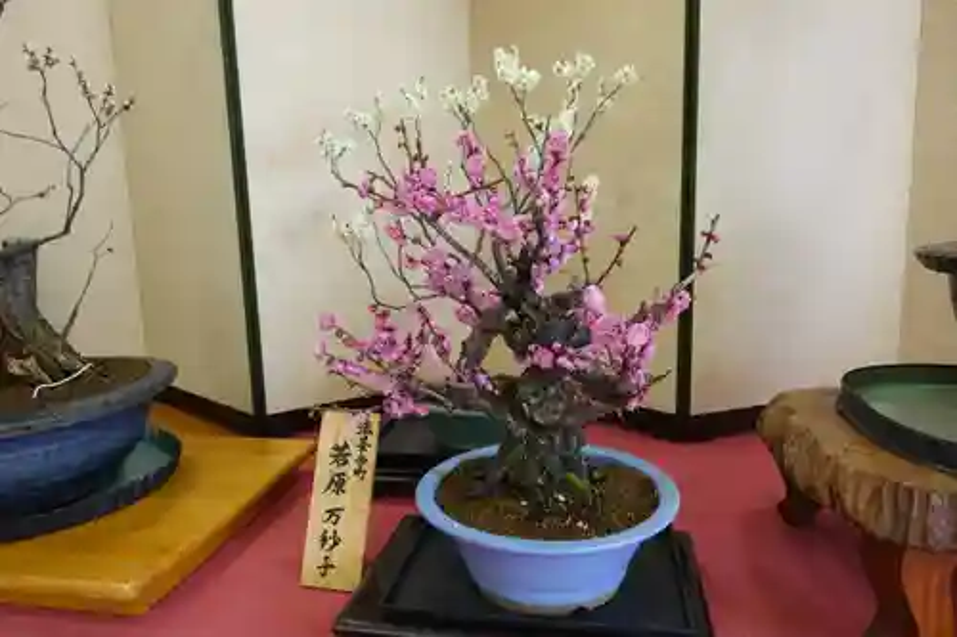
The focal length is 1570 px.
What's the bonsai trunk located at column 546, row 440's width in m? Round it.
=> 0.1m
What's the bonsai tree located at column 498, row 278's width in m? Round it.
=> 0.5m
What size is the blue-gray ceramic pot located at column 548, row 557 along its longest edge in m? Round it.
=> 0.3m
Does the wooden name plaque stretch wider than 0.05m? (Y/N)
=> Y
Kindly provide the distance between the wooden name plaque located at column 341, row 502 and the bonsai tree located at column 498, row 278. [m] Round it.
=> 0.4m
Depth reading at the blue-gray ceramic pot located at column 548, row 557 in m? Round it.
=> 1.9m
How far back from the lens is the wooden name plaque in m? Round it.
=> 2.1m
